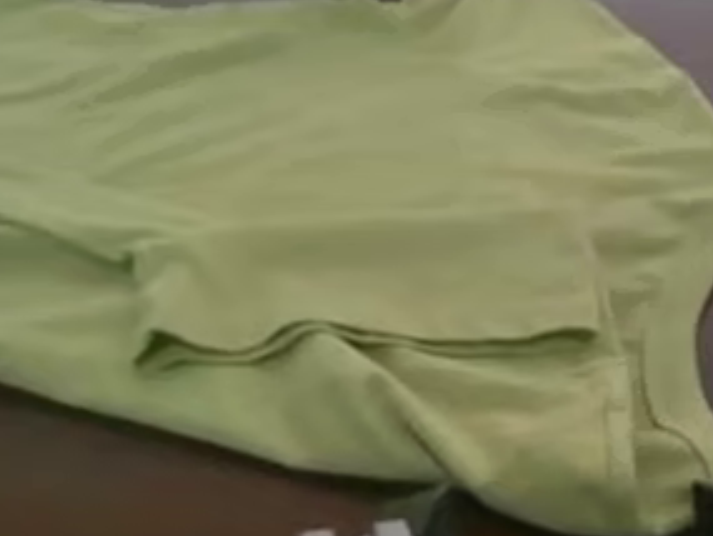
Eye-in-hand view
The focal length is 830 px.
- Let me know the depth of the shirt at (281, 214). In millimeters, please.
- Approximately 392 millimeters
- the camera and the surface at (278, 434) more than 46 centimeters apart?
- No
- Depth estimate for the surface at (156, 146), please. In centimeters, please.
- Approximately 46.5 centimeters
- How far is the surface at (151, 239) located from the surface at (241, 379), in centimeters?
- Approximately 9.0 centimeters
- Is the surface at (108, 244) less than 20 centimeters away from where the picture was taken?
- No
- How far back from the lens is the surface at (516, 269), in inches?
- Approximately 13.0 inches
